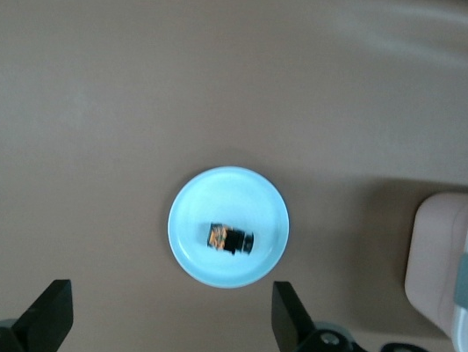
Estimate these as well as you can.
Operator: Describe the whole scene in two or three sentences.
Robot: A round, light blue dish sits on a plain greyish-brown surface, with a small black and orange object lying in it. Two dark gripper fingers reach in from the bottom edge. At the right edge, part of a pale object with rounded corners and a blue-grey section is visible, casting a shadow on the surface.
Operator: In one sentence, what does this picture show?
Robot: It shows a small black and orange item in a light blue round dish on a plain surface, with dark gripper fingers at the bottom of the view.
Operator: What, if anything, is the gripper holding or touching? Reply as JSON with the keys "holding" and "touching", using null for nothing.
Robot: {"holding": null, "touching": null}
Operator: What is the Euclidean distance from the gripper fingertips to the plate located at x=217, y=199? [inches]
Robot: 14.7
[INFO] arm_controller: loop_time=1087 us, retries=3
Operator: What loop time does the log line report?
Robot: 1087 us
